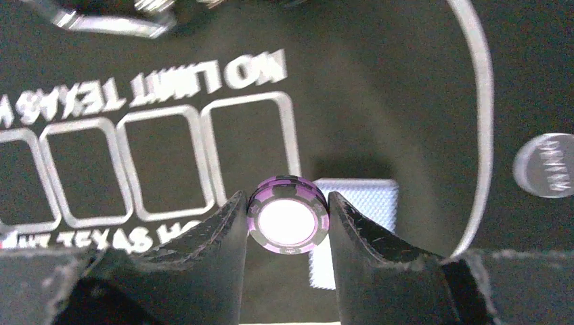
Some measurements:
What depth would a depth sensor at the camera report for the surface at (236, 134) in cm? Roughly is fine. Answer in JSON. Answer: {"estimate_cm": 24}
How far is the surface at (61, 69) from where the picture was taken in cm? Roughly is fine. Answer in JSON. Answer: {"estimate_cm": 25}
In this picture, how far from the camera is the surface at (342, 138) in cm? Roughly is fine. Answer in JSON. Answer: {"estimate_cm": 24}
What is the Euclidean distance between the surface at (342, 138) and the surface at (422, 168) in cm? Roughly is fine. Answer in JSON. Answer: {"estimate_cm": 7}
